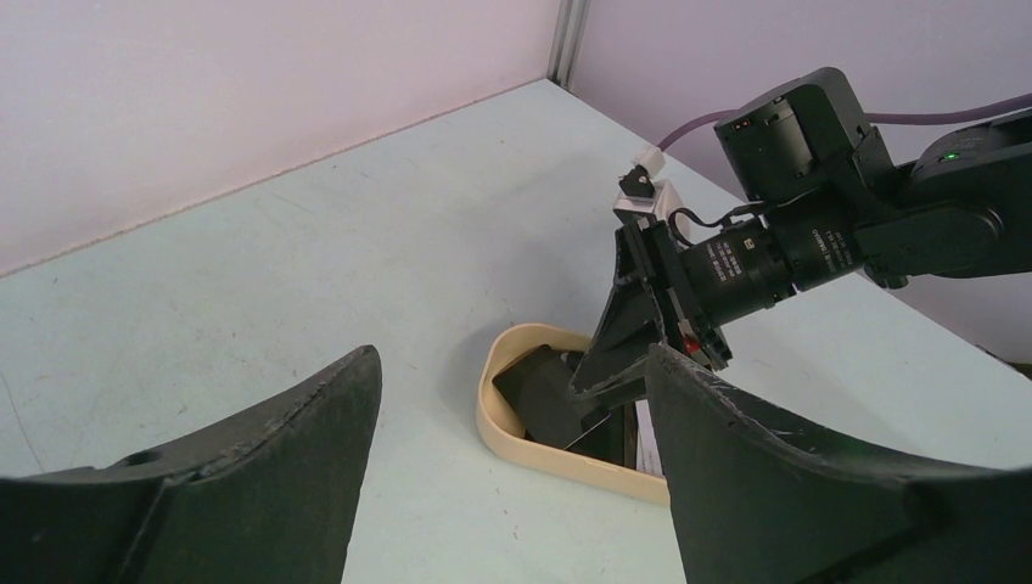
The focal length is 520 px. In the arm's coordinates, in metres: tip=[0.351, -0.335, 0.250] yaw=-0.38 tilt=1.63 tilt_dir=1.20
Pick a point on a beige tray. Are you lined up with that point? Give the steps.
Beige tray: at (525, 337)
Going straight down, the gripper lands at: (461, 580)
Gap right in the picture ≈ 0.035 m
Gap up in the picture ≈ 0.165 m
Picture right, in the arm's axes = (cos(yaw), sin(yaw)) = (cos(-0.38), sin(-0.38)) = (0.929, -0.371)
Picture up, in the arm's axes = (-sin(yaw), cos(yaw)) = (0.371, 0.929)
Move = gap right × picture right + gap up × picture up = 0.035 × (0.929, -0.371) + 0.165 × (0.371, 0.929) = (0.094, 0.140) m
Target = tip + move = (0.351, -0.335) + (0.094, 0.140) = (0.445, -0.195) m
Length of the move = √(0.094² + 0.140²) = 0.169 m
Lined up (within 0.02 m)? 0.169 ≥ 0.02, so no
